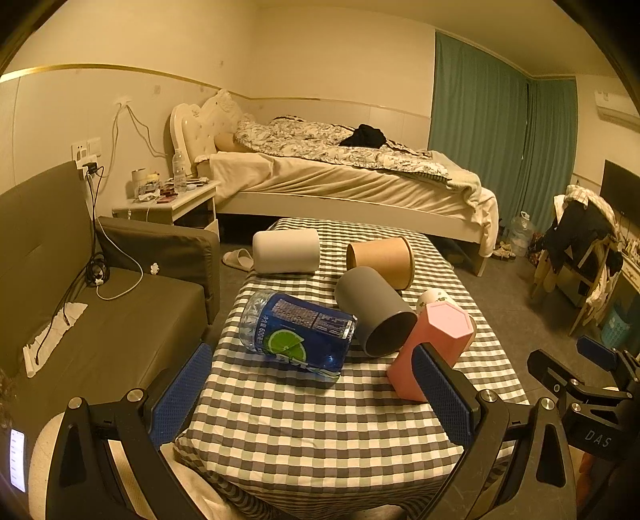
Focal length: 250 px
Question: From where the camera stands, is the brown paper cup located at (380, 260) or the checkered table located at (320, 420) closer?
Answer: checkered table

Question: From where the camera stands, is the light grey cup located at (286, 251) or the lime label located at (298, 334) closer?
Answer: lime label

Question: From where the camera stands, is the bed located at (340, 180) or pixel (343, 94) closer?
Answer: bed located at (340, 180)

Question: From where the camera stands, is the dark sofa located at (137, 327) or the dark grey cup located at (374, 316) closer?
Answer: dark grey cup

